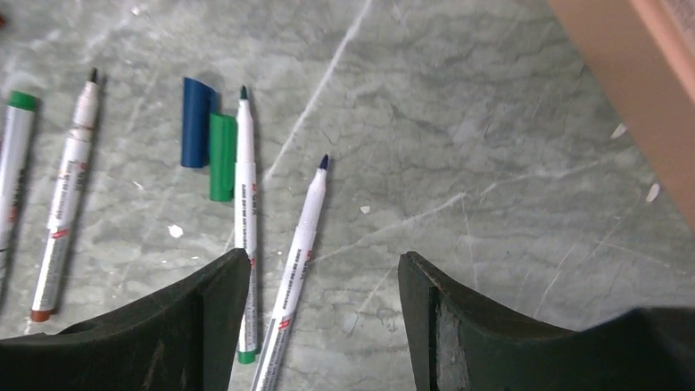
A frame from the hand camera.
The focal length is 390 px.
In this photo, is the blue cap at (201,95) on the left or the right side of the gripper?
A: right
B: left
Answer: B
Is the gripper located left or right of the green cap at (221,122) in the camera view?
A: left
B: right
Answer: B
